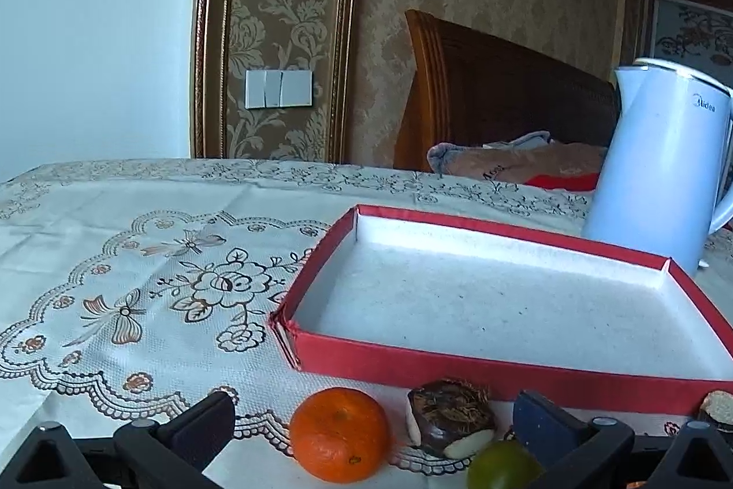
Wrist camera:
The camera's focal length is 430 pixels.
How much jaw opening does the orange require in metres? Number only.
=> 0.042
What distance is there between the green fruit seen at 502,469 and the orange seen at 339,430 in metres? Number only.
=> 0.068
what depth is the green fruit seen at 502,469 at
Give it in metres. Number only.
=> 0.158
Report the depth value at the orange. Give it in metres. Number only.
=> 0.170
